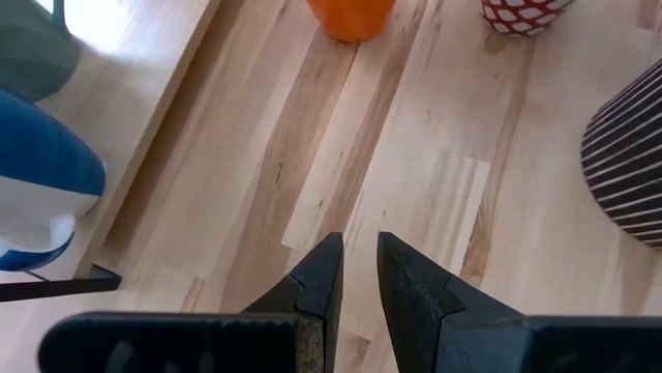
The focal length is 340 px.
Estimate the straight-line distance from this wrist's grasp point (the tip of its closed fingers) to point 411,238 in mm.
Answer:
149

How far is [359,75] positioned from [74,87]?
0.771 ft

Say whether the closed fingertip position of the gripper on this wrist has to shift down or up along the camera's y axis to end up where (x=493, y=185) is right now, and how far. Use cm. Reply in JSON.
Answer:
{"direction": "up", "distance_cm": 2.2}

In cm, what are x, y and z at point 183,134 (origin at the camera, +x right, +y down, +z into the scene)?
(-13.4, -4.9, 29.8)

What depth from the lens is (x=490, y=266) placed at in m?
0.237

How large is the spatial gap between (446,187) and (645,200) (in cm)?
11.6

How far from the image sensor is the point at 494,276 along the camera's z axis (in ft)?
0.770

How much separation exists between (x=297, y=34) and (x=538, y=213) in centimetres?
25.2

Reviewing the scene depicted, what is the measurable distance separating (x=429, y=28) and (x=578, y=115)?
13.9 centimetres

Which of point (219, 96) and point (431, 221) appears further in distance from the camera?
point (219, 96)

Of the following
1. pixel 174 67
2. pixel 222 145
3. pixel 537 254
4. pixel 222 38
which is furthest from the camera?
pixel 222 38

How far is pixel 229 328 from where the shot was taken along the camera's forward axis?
3.4cm

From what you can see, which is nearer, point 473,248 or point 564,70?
point 473,248

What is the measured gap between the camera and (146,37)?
274mm

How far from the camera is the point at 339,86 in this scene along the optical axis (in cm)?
28.9

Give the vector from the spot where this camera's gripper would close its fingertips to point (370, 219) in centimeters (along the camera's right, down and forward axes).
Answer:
(1.8, 0.4, 14.7)

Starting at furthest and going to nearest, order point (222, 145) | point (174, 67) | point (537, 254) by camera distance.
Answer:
point (222, 145) → point (174, 67) → point (537, 254)

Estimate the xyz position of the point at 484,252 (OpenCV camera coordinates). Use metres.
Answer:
(0.109, 0.045, 0.240)

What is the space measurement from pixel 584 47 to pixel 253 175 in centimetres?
28.9

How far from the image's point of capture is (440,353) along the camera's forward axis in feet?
0.197

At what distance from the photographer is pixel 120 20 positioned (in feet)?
0.926

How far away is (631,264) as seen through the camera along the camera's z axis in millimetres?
225

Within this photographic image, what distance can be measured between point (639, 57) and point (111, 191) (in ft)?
1.367

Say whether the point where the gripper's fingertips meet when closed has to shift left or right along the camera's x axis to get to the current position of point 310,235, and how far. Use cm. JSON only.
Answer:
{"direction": "left", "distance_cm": 2.8}

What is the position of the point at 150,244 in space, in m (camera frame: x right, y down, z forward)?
(-0.152, 0.045, 0.276)

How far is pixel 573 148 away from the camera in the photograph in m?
0.249
